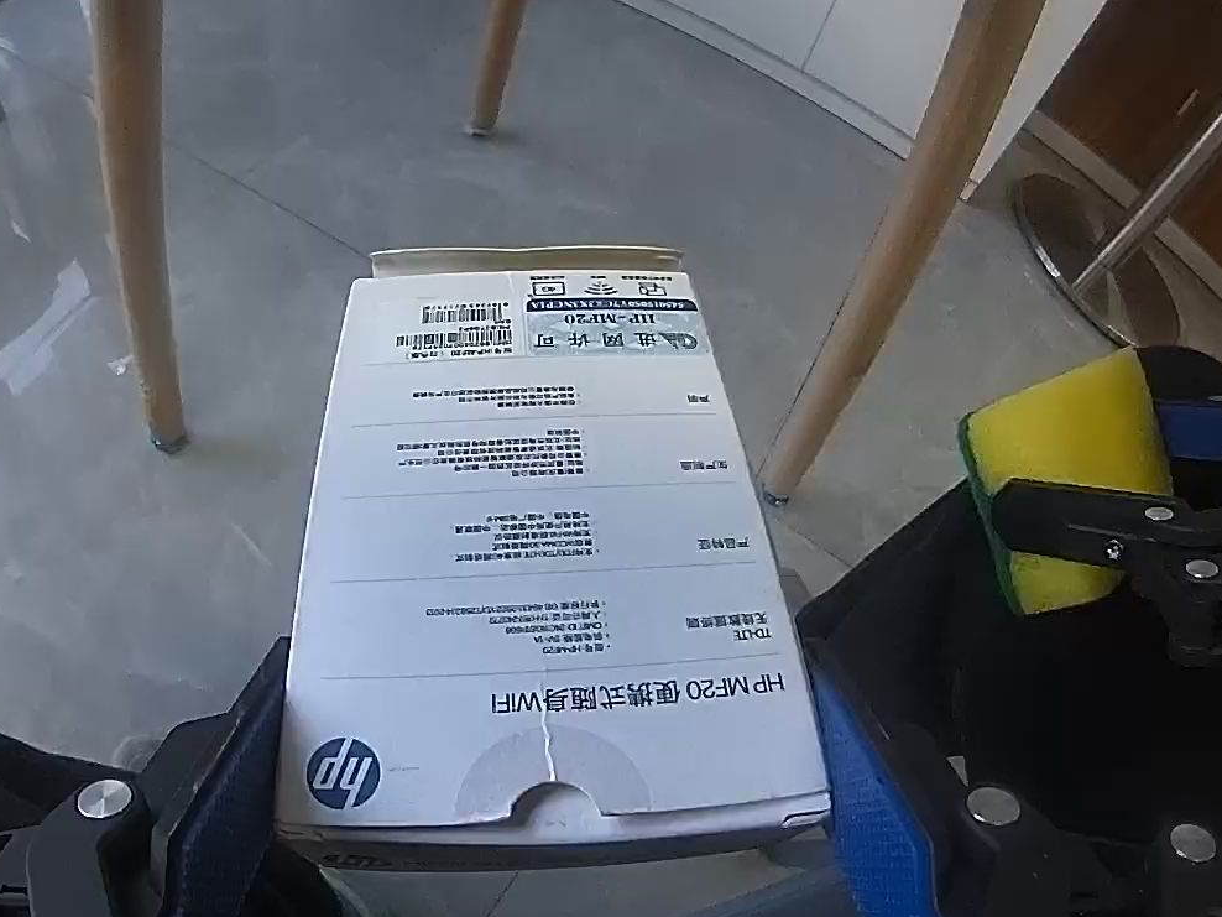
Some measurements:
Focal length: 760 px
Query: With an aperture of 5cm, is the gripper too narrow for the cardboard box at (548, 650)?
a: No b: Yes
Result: b
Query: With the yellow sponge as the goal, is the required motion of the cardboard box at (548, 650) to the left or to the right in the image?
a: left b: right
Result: b
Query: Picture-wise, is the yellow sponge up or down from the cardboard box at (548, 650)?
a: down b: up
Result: b
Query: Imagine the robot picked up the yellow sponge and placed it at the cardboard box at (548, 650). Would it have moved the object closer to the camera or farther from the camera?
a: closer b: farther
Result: a
